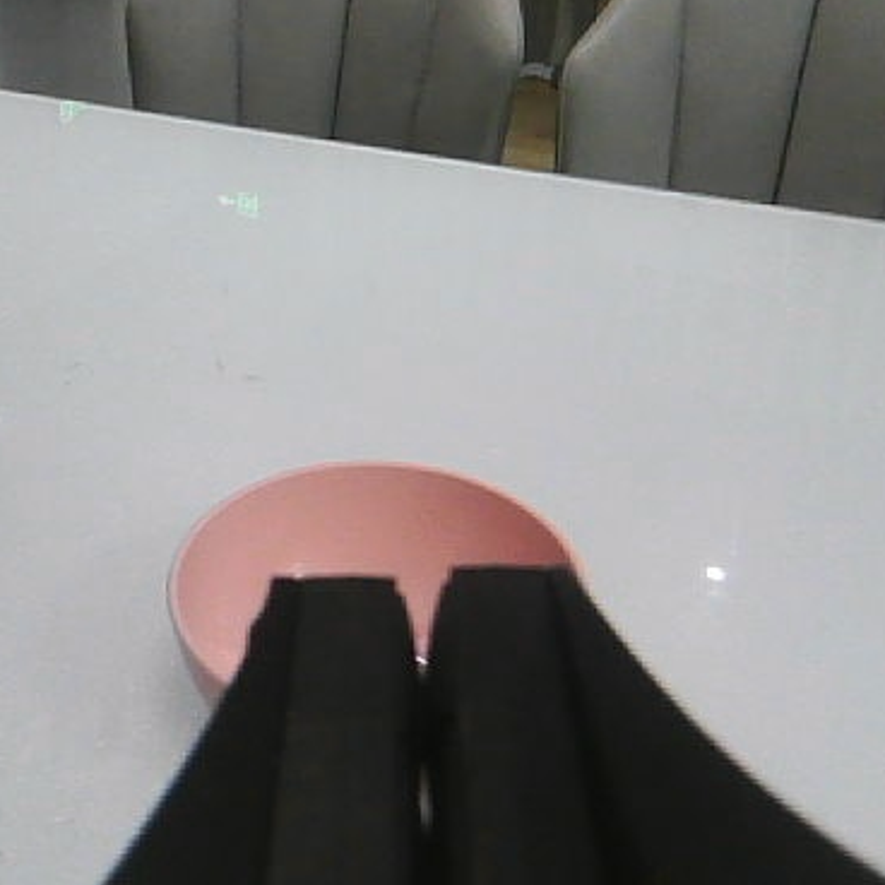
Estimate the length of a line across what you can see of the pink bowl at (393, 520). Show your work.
True size: about 13.2 cm
Opposite edges: (169, 603), (543, 521)
Size in the image = sqrt((543 - 169)^2 + (603 - 521)^2) = 383 px
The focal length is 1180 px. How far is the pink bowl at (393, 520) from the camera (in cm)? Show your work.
Distance from the camera = focal length * true size / size in the image = 1180 * 13.2 / 383 = 40.7 cm
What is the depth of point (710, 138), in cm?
129.9
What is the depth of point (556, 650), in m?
0.10
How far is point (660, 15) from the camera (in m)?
1.25
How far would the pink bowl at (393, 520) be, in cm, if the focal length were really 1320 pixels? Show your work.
Distance from the camera = focal length * true size / size in the image = 1320 * 13.2 / 383 = 45.5 cm
